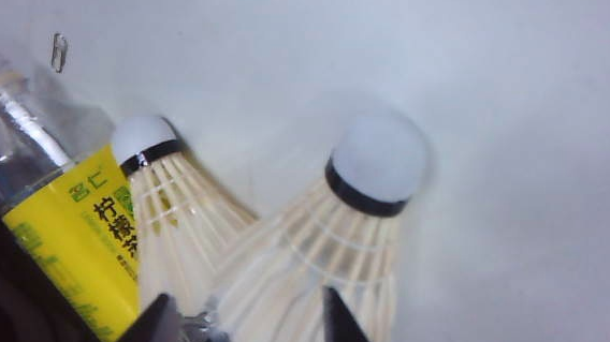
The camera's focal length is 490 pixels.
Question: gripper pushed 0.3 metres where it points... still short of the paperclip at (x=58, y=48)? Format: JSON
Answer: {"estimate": false}

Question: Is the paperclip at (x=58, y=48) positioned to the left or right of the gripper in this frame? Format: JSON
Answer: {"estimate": "left"}

